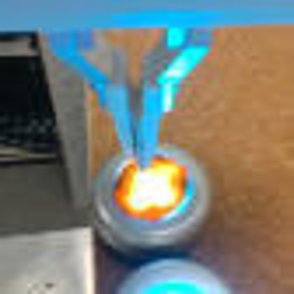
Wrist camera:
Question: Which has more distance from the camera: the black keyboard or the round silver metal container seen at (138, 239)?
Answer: black keyboard

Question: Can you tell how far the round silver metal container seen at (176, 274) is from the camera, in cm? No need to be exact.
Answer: 17

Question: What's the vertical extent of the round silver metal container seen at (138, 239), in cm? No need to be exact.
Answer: 4

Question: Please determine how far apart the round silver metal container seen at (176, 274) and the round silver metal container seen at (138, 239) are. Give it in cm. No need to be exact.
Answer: 3

